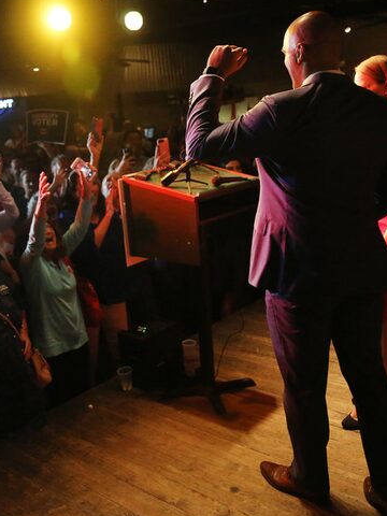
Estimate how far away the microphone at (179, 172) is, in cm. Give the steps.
Opposite edges: (161, 184), (194, 160)
Physical size parallel to the image plane ≈ 19.2 cm
Size in pixels = √((194 - 161)² + (184 - 160)²) = 41 px
Focal length ≈ 560 px
Distance = focal length · physical size / size in pixels = 560 · 19.2 / 41 = 262.2 cm
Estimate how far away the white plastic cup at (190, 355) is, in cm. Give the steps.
Opposite edges: (190, 338), (192, 377)
Physical size parallel to the image plane ≈ 25.3 cm
Size in pixels = √((192 - 190)² + (377 - 338)²) = 39 px
Distance = focal length · physical size / size in pixels = 560 · 25.3 / 39 = 363.3 cm
